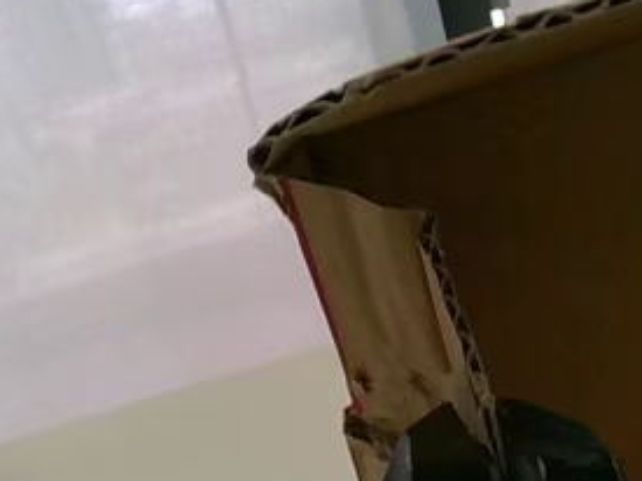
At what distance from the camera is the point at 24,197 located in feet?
2.420

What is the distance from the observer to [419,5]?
2.401ft

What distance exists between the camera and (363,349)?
0.108 m

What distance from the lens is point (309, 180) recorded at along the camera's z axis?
105 millimetres

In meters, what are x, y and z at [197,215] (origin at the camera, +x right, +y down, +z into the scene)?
(-0.097, -0.018, 0.754)

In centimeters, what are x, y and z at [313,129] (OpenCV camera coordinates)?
(0.0, -1.2, 10.4)

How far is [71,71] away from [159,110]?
6.9 cm

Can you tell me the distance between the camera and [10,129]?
0.725 metres

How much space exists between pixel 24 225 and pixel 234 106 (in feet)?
0.617

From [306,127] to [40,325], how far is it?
70.0cm

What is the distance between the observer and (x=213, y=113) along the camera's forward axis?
737mm

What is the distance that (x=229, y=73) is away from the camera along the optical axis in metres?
0.731

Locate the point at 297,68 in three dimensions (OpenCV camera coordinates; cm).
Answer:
(-1.6, -13.1, 73.5)

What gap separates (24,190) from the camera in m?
0.736

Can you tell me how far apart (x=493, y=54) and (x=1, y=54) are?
0.675 meters

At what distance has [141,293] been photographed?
763mm
